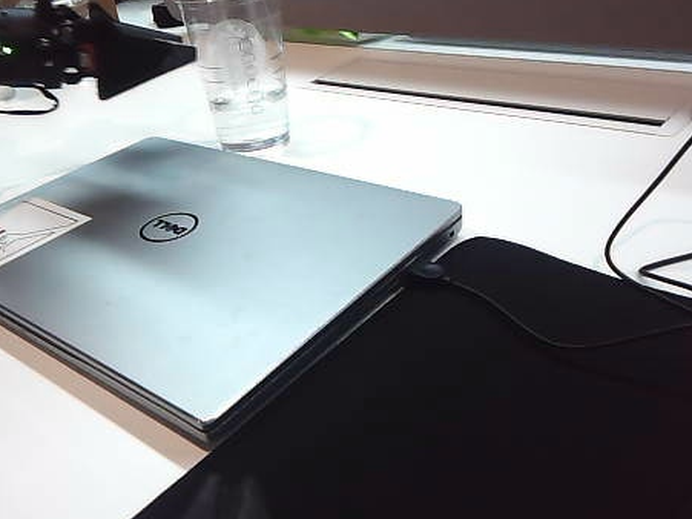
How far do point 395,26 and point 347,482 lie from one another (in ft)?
2.135

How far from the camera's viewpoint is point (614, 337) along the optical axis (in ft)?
1.153

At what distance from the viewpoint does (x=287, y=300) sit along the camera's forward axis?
0.381 metres

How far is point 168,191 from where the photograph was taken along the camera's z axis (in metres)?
0.519

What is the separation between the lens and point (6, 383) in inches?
14.86

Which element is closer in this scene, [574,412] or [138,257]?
[574,412]

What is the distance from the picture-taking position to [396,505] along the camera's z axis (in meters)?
0.277

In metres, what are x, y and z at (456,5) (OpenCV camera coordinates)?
(0.120, -0.277, 0.762)

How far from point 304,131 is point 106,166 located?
189 mm

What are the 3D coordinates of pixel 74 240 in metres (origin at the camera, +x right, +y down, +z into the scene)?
(-0.186, -0.013, 0.466)

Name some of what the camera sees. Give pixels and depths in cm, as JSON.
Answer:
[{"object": "laptop", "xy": [200, 277], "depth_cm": 41.0}, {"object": "cup", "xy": [233, 54], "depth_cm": 55.4}]

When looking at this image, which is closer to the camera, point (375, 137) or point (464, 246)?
point (464, 246)

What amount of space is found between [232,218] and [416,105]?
28.8cm

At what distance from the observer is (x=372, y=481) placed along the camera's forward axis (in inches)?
11.34

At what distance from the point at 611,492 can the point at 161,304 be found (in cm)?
24.2

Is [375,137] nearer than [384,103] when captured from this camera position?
Yes

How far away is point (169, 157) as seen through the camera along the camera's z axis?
57.7cm

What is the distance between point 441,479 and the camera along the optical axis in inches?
11.28
